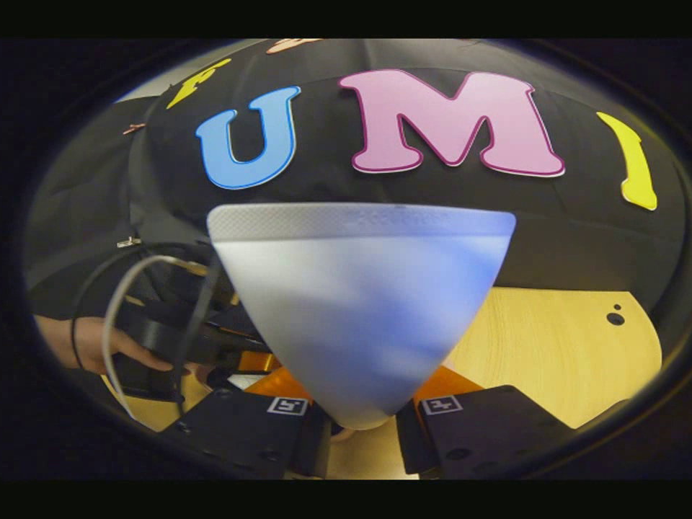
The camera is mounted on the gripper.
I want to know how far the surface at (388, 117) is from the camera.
approximately 29.4 centimetres

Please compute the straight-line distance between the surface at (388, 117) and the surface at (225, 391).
approximately 43.9 centimetres

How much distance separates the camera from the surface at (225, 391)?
approximately 6.6 centimetres

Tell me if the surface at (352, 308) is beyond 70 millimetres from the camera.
nope

